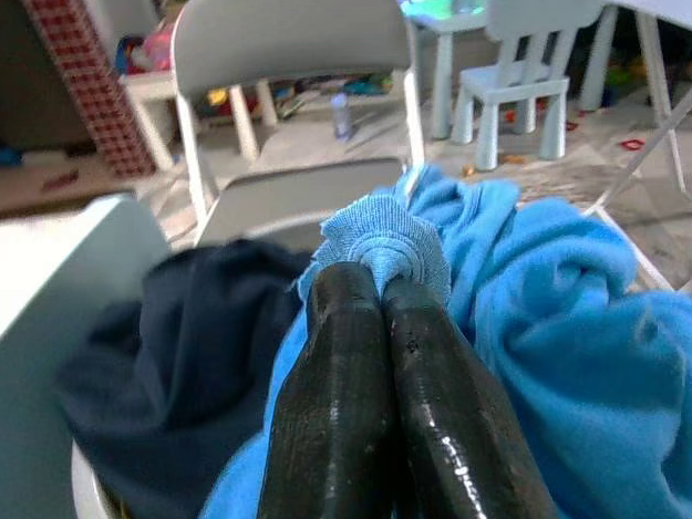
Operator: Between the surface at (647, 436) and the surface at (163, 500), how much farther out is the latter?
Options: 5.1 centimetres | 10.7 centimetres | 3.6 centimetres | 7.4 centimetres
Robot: 10.7 centimetres
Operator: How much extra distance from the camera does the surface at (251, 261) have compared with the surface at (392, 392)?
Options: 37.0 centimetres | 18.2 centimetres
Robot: 18.2 centimetres
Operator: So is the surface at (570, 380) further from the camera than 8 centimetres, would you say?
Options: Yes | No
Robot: Yes
